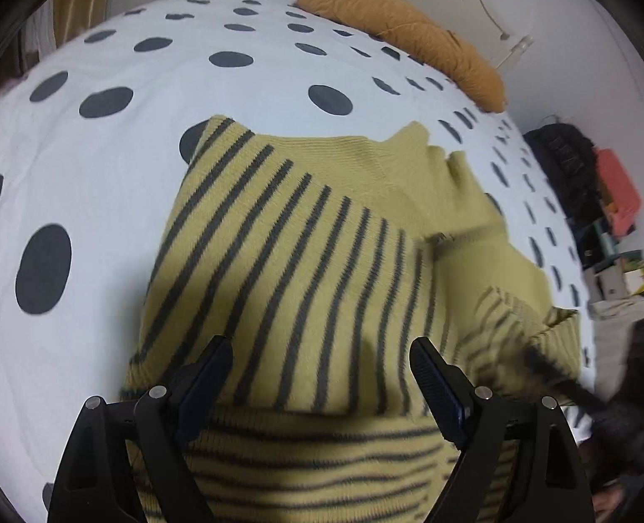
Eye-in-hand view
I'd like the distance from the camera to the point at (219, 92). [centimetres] Roughly 24.2 cm.
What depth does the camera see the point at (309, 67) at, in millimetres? Roughly 341 mm.
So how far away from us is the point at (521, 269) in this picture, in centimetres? Roughly 31.3 cm.
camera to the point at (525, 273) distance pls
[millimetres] Roughly 314 mm.
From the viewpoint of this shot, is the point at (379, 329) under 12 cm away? No.
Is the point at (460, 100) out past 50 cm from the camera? Yes.
